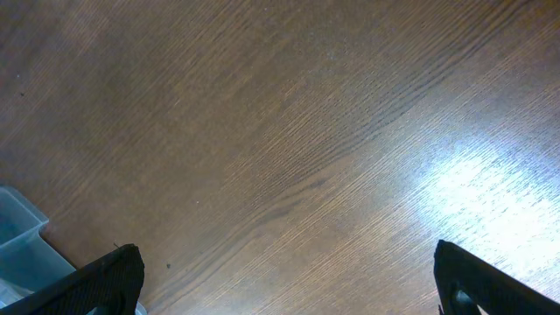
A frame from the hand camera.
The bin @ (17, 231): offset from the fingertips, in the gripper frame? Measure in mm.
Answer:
left: 309mm, down: 149mm, forward: 193mm
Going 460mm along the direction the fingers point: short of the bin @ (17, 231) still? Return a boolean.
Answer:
false
